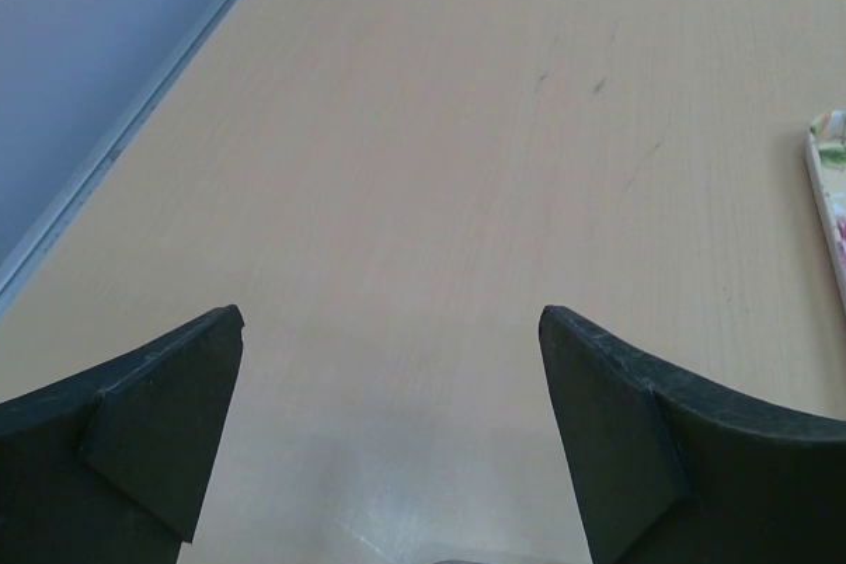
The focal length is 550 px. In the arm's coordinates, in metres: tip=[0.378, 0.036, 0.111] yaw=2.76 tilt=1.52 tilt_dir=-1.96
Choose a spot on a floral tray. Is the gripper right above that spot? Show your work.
Floral tray: at (834, 129)
Going straight down, the gripper lands at: (401, 425)
Offset right in the picture ≈ 0.234 m
Offset up in the picture ≈ 0.151 m
Picture right, in the arm's axes = (cos(yaw), sin(yaw)) = (cos(2.76), sin(2.76)) = (-0.928, 0.372)
Picture up, in the arm's axes = (-sin(yaw), cos(yaw)) = (-0.372, -0.928)
Move = offset right × picture right + offset up × picture up = 0.234 × (-0.928, 0.372) + 0.151 × (-0.372, -0.928) = (-0.273, -0.053) m
Goal = tip + move = (0.378, 0.036) + (-0.273, -0.053) = (0.105, -0.017) m
Length of the move = √((-0.273)² + (-0.053)²) = 0.278 m
Lined up (within 0.02 m)? 0.278 ≥ 0.02, so no
